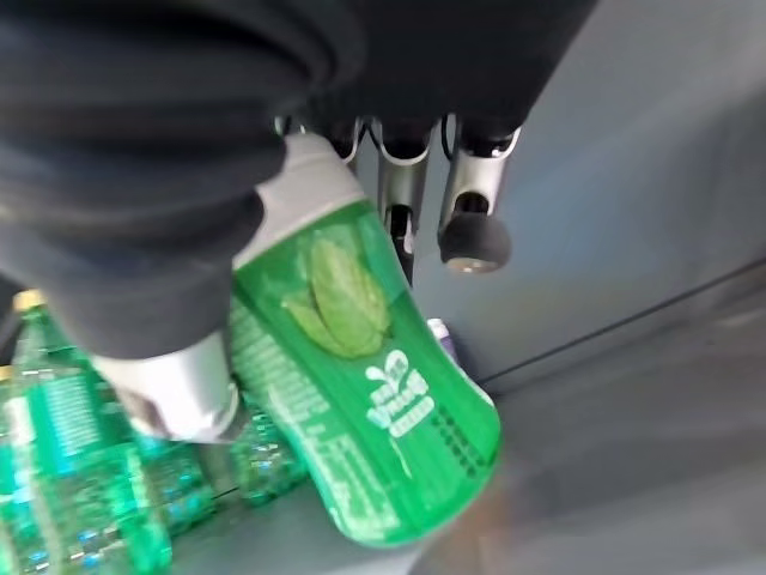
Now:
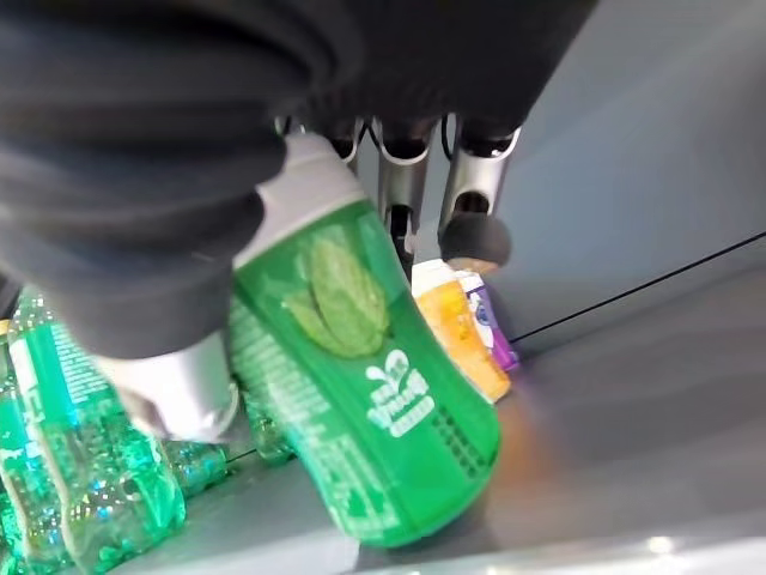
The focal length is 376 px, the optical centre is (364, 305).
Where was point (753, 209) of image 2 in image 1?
[717, 260]
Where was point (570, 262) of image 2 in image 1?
[552, 303]
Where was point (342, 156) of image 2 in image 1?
on the gripper
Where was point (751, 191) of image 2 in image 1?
[714, 243]
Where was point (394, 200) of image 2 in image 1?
on the gripper
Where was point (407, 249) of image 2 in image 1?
on the gripper
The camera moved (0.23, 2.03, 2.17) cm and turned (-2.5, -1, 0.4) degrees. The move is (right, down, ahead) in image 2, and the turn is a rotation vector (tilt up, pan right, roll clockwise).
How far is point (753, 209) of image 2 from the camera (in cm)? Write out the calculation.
Same point in image 1: (717, 260)
Lens distortion: small
Without the rotation = (717, 260) rotated by (2.5, 1, -0.4) degrees = (732, 240)
Parallax in y = 240 - 209 = 31 px
Pixels from centre = 240 - 305 = -65 px
Depth = (focal length × move down - pixels from centre × move ahead) / parallax = (376 × 2.03 - (-65) × 2.17) / 31 = (763.28 - (-141.05)) / 31 = 904.33 / 31 = 29.2 cm
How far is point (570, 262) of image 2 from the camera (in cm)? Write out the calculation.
Same point in image 1: (552, 303)
Lens distortion: small
Without the rotation = (552, 303) rotated by (2.5, 1, -0.4) degrees = (560, 285)
Parallax in y = 285 - 262 = 23 px
Pixels from centre = 285 - 305 = -20 px
Depth = (focal length × move down - pixels from centre × move ahead) / parallax = (376 × 2.03 - (-20) × 2.17) / 23 = (763.28 - (-43.4)) / 23 = 806.68 / 23 = 35.1 cm
